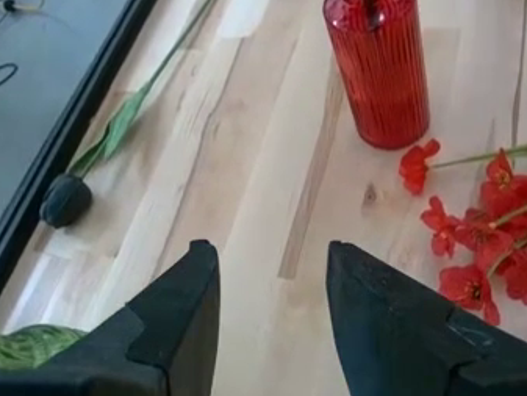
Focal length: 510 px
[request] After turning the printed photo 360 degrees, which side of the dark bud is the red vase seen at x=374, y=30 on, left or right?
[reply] right
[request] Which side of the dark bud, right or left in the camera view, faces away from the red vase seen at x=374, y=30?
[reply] left
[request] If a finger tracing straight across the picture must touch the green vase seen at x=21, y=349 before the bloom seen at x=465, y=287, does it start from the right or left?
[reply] left
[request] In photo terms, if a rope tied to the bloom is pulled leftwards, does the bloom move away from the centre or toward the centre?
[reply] toward the centre
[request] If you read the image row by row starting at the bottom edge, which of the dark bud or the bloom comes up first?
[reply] the bloom
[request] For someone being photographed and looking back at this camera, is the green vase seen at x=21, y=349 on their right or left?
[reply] right
